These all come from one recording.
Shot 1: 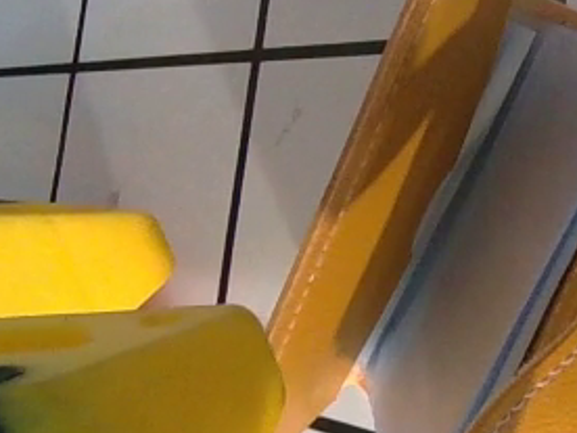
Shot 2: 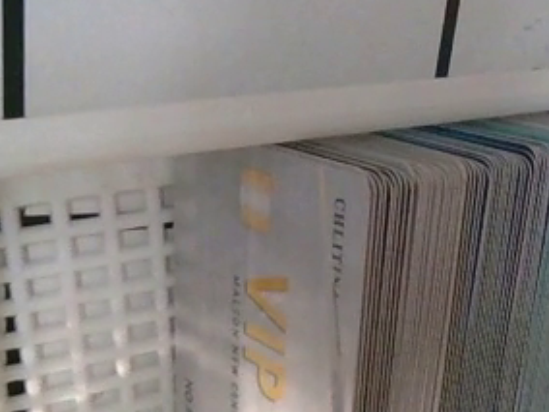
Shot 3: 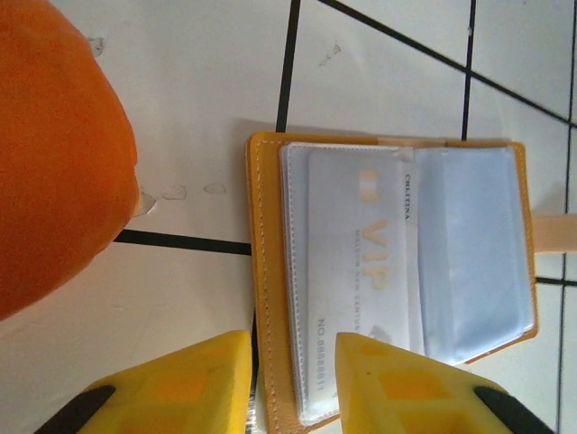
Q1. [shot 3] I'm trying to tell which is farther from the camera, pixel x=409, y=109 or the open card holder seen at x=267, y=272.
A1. pixel x=409, y=109

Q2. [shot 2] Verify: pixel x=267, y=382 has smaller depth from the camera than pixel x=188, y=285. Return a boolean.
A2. true

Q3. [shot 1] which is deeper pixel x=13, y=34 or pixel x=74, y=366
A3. pixel x=13, y=34

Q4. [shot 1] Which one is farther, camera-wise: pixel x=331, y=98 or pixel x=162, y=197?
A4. pixel x=162, y=197

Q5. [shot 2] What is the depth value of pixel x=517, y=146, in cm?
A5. 13.4 cm

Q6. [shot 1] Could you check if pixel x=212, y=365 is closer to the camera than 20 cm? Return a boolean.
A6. true

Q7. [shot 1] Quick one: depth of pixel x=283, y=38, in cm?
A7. 24.5 cm

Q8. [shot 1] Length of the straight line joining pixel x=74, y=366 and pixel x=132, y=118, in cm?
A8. 21.7 cm

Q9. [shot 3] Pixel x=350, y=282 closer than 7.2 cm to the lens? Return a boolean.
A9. false

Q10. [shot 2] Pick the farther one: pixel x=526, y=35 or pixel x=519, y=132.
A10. pixel x=526, y=35

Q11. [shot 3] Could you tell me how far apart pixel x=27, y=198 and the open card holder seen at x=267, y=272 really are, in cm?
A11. 8.0 cm

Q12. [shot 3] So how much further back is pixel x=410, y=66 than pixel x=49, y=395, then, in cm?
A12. 6.5 cm

